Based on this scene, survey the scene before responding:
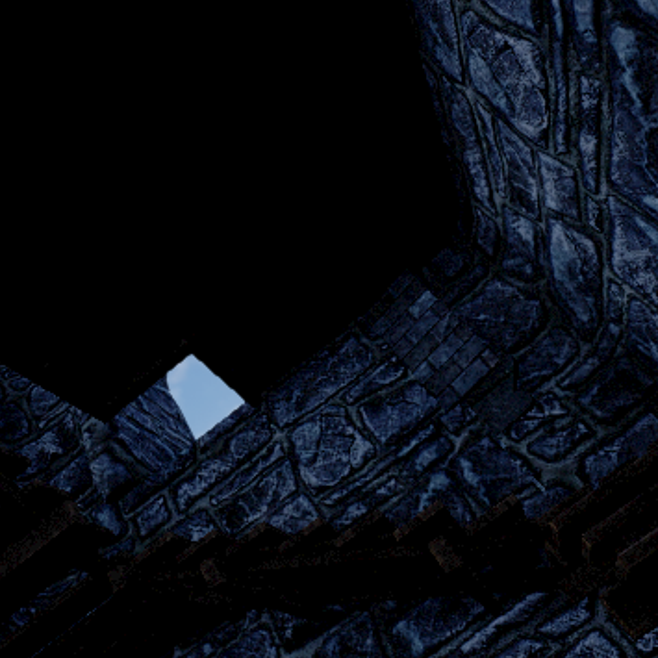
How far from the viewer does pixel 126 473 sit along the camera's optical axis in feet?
21.0

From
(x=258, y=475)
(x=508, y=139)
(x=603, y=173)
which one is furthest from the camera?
(x=258, y=475)

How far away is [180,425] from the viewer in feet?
29.2

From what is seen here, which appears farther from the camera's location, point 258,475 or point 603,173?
point 258,475

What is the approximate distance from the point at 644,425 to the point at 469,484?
143 cm

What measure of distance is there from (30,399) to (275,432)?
13.0ft

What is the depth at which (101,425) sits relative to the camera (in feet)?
22.1

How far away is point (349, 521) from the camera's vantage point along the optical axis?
5.29 m

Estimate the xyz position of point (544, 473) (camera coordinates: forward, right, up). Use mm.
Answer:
(4921, 1777, -1245)

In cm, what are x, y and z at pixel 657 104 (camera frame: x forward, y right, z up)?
(312, 155, 102)

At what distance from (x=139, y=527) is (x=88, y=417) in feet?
5.18

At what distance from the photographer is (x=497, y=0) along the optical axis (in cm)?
371

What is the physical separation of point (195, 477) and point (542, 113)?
4.57 meters

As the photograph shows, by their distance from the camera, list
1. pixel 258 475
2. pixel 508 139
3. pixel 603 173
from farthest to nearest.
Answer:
pixel 258 475
pixel 508 139
pixel 603 173

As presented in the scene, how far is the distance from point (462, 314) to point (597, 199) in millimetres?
2153

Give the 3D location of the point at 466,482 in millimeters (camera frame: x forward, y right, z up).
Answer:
(5105, 1185, -1382)

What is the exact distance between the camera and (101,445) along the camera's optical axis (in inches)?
259

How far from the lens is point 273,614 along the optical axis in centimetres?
506

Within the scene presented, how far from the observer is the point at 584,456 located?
4880mm

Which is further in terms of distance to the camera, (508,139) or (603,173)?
(508,139)

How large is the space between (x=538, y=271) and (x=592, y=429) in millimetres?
1478

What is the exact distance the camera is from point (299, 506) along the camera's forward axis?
555 cm
